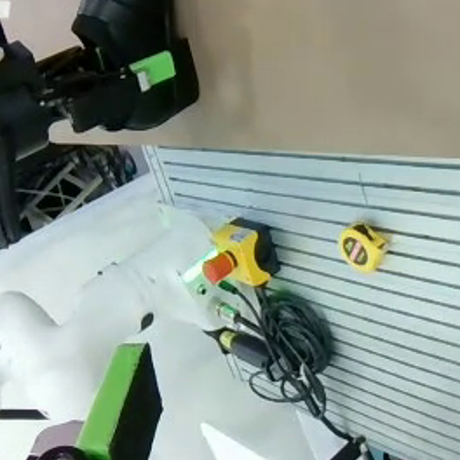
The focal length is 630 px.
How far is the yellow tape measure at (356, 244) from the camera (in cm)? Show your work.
Physical span: about 5.8 cm
Opposite edges: (341, 234), (380, 260)
Span in pixels = sqrt((380 - 341)^2 + (260 - 234)^2) = 47 px
Distance = focal length * physical span / span in pixels = 630 * 5.8 / 47 = 77.7 cm
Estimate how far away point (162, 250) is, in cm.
99.7
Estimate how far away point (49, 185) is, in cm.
349.3
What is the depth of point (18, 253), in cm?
197.3
